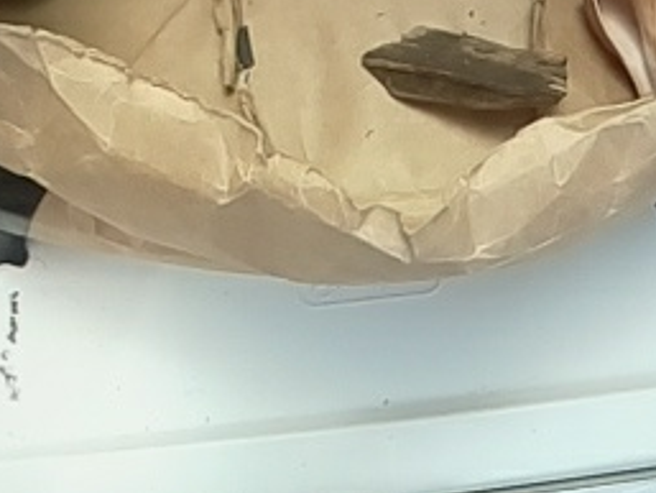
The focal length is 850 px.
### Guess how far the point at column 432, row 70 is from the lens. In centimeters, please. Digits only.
27.5

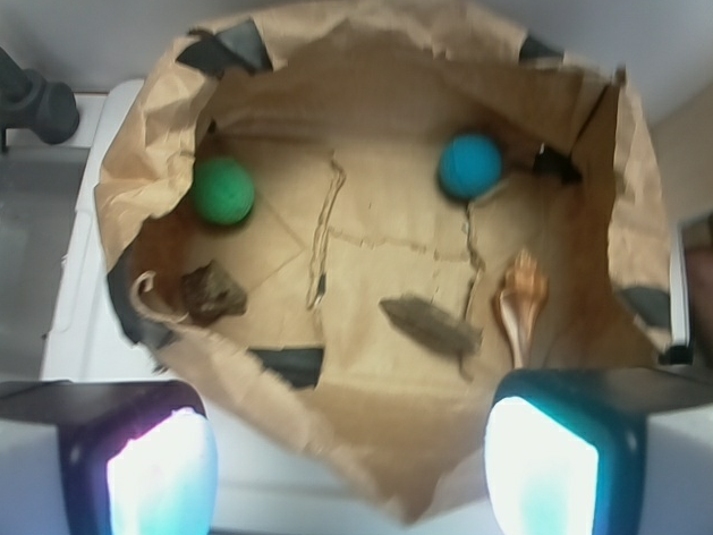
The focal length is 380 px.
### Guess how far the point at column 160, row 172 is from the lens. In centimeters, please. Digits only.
14.7

